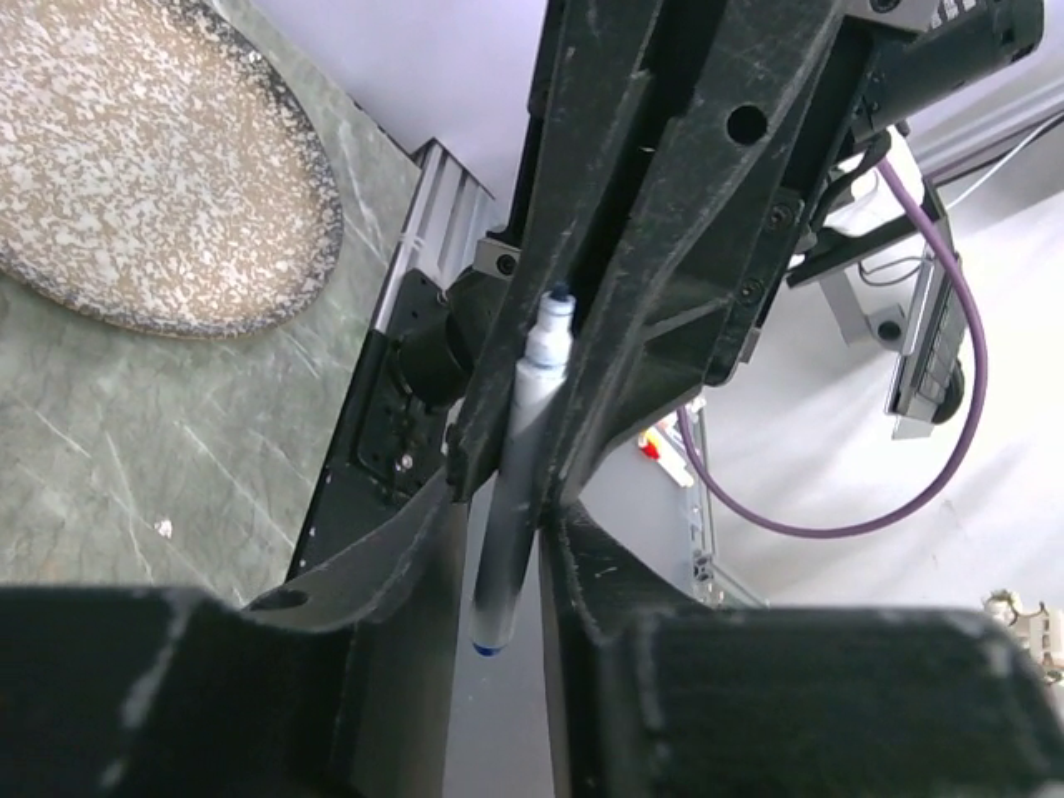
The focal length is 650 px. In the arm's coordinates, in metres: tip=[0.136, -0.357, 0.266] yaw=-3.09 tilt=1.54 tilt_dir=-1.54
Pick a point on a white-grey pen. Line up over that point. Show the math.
White-grey pen: at (541, 369)
Where the gripper would land: (503, 480)
Offset right in the picture ≈ -0.031 m, after correcting for the viewing angle (in raw pixels, the point is right of the landing spot)
Offset up in the picture ≈ -0.008 m, after correcting for the viewing angle (in raw pixels, the point is above the landing spot)
Picture right, in the arm's axes = (cos(yaw), sin(yaw)) = (cos(-3.09), sin(-3.09)) = (-0.999, -0.052)
Picture up, in the arm's axes = (-sin(yaw), cos(yaw)) = (0.052, -0.999)
Move = offset right × picture right + offset up × picture up = -0.031 × (-0.999, -0.052) + (-0.008) × (0.052, -0.999) = (0.031, 0.010) m
Target = tip + move = (0.136, -0.357) + (0.031, 0.010) = (0.167, -0.347) m
Distance to move = √(0.031² + 0.010²) = 0.033 m
Already lined up (within 0.02 m)? 0.033 ≥ 0.02, so no
